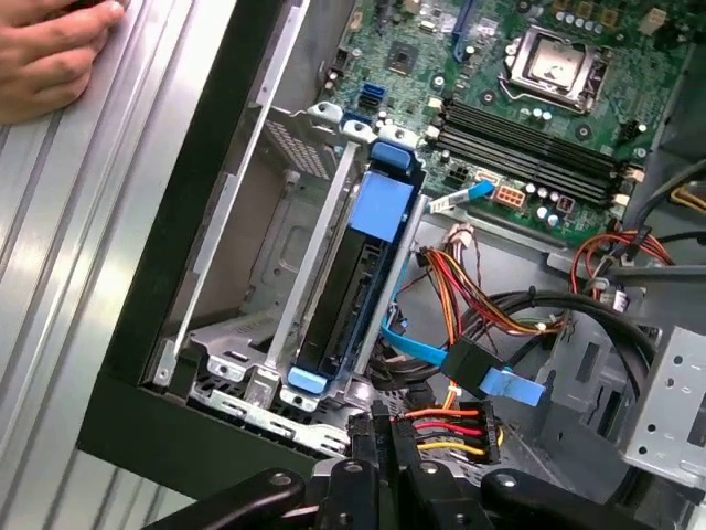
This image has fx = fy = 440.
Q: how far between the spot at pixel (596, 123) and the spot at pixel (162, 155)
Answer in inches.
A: About 13.6 in, straight-line.
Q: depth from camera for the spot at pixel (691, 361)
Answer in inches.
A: Around 7.0 in.
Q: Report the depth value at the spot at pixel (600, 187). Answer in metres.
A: Depth: 0.317 m.
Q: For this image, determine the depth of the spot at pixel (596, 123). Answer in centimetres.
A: Roughly 32.3 cm.
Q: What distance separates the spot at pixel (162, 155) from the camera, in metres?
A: About 0.364 m from the camera.
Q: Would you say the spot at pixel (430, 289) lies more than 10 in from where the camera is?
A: Yes
